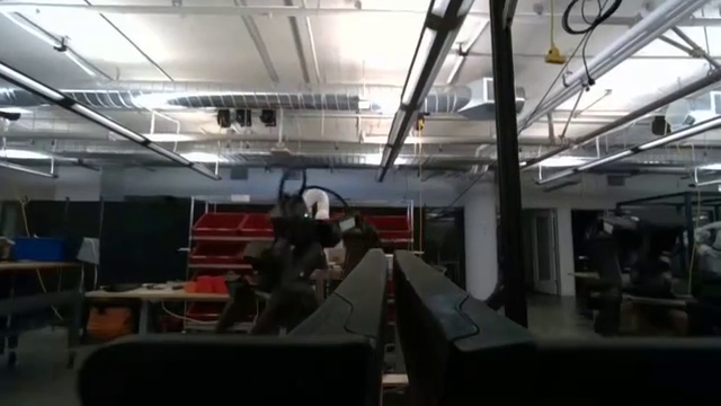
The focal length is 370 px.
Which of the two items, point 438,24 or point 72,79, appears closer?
point 438,24

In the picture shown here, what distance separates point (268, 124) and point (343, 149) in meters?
0.995

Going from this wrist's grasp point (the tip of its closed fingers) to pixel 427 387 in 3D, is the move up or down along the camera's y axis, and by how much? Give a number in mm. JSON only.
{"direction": "down", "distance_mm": 19}

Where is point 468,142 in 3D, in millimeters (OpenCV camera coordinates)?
(1387, -841, 4807)

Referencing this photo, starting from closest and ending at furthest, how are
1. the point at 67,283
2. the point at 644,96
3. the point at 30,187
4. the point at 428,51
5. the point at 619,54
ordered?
the point at 428,51 < the point at 619,54 < the point at 67,283 < the point at 644,96 < the point at 30,187

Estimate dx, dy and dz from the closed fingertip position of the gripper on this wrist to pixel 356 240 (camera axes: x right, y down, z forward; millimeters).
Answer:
(-26, 67, 809)

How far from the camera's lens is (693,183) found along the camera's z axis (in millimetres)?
4916

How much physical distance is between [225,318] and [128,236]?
12.873 ft

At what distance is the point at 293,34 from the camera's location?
10.140ft

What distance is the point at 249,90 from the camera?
3600mm

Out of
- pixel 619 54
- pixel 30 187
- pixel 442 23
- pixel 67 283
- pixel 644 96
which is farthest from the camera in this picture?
pixel 30 187

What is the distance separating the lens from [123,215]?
3902 millimetres

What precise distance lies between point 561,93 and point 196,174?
171.79 inches

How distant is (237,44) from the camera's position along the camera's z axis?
3.219 meters

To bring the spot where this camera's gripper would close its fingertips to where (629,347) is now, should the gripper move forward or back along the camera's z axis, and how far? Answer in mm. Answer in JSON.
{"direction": "back", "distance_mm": 74}

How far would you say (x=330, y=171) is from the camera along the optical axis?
5009mm

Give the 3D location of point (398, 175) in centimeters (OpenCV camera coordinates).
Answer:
(48.4, -42.6, 501.6)

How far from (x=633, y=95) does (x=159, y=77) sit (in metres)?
4.879

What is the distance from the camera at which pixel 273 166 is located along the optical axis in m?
4.949

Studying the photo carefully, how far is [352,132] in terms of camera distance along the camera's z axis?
465.2cm

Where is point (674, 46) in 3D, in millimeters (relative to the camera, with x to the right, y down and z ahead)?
(2539, -1301, 2946)

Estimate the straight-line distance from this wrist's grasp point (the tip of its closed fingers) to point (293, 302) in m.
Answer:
0.470

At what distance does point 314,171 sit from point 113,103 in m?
2.381

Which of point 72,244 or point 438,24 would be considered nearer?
point 438,24

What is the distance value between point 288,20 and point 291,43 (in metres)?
0.268

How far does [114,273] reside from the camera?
12.024 feet

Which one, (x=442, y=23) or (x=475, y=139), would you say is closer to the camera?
(x=442, y=23)
